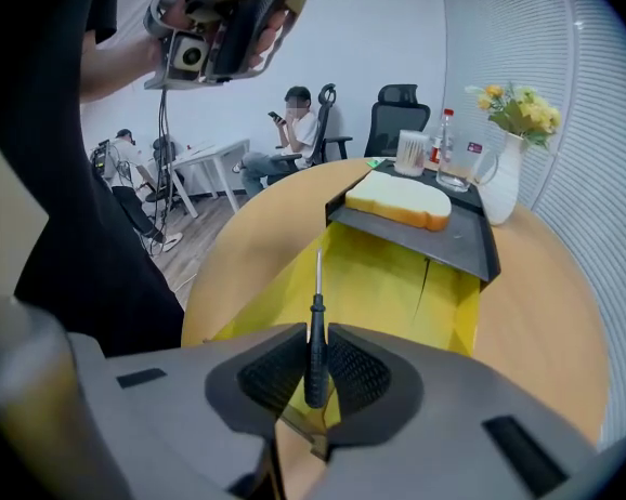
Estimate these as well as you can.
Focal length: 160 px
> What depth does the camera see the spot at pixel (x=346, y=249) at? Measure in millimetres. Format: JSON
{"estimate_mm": 234}
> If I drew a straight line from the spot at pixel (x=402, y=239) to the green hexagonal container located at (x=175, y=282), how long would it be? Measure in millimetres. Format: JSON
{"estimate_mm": null}
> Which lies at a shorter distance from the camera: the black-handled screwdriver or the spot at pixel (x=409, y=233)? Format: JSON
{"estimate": "black-handled screwdriver"}
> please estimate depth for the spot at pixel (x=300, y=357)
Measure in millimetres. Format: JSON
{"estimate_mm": 98}
